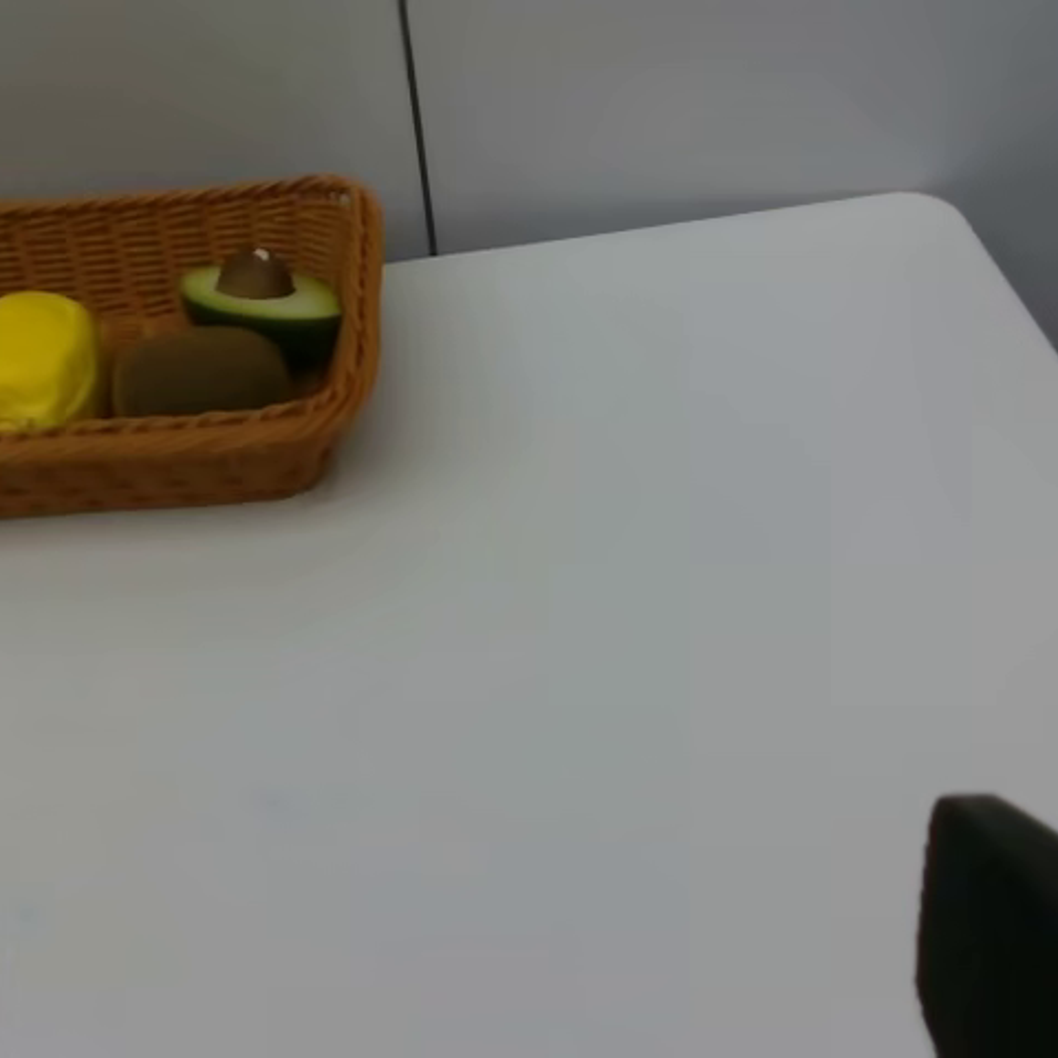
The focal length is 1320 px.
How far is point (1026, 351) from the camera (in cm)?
61.3
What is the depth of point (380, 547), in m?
0.575
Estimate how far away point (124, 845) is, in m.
0.485
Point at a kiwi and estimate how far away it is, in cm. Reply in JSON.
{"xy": [203, 369], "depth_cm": 58.6}
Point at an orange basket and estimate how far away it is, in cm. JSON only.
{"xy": [115, 252], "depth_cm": 69.6}
